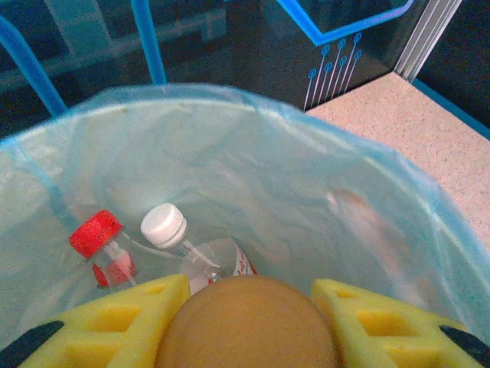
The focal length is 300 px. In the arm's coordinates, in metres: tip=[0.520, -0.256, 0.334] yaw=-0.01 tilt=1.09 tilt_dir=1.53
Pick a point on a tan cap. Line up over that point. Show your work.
Tan cap: at (246, 321)
Going straight down, the gripper lands at: (249, 293)
Error right in the picture ≈ -0.002 m
Error up in the picture ≈ -0.013 m
Picture right, in the arm's axes = (cos(yaw), sin(yaw)) = (cos(-0.01), sin(-0.01)) = (1.000, -0.010)
Picture up, in the arm's axes = (-sin(yaw), cos(yaw)) = (0.010, 1.000)
Move = error right · picture right + error up · picture up = -0.002 · (1.000, -0.010) + (-0.013) · (0.010, 1.000) = (-0.002, -0.013) m
Goal = tip + move = (0.520, -0.256) + (-0.002, -0.013) = (0.518, -0.269) m
Length of the move = √((-0.002)² + (-0.013)²) = 0.013 m
Lined up before the move (within 0.02 m)? 0.013 < 0.02, so yes
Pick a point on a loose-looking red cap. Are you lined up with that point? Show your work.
Loose-looking red cap: at (94, 233)
Going straight down, the gripper lands at: (249, 293)
Error right in the picture ≈ -0.093 m
Error up in the picture ≈ 0.054 m
Picture right, in the arm's axes = (cos(yaw), sin(yaw)) = (cos(-0.01), sin(-0.01)) = (1.000, -0.010)
Picture up, in the arm's axes = (-sin(yaw), cos(yaw)) = (0.010, 1.000)
Move = error right · picture right + error up · picture up = -0.093 · (1.000, -0.010) + 0.054 · (0.010, 1.000) = (-0.092, 0.055) m
Goal = tip + move = (0.520, -0.256) + (-0.092, 0.055) = (0.428, -0.201) m
Length of the move = √((-0.092)² + 0.055²) = 0.107 m
Lined up (within 0.02 m)? 0.107 ≥ 0.02, so no
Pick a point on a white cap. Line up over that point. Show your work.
White cap: at (164, 225)
Going straight down, the gripper lands at: (249, 293)
Error right in the picture ≈ -0.058 m
Error up in the picture ≈ 0.076 m
Picture right, in the arm's axes = (cos(yaw), sin(yaw)) = (cos(-0.01), sin(-0.01)) = (1.000, -0.010)
Picture up, in the arm's axes = (-sin(yaw), cos(yaw)) = (0.010, 1.000)
Move = error right · picture right + error up · picture up = -0.058 · (1.000, -0.010) + 0.076 · (0.010, 1.000) = (-0.057, 0.077) m
Goal = tip + move = (0.520, -0.256) + (-0.057, 0.077) = (0.463, -0.179) m
Length of the move = √((-0.057)² + 0.077²) = 0.096 m
Lined up before the move (within 0.02 m)? 0.096 ≥ 0.02, so no
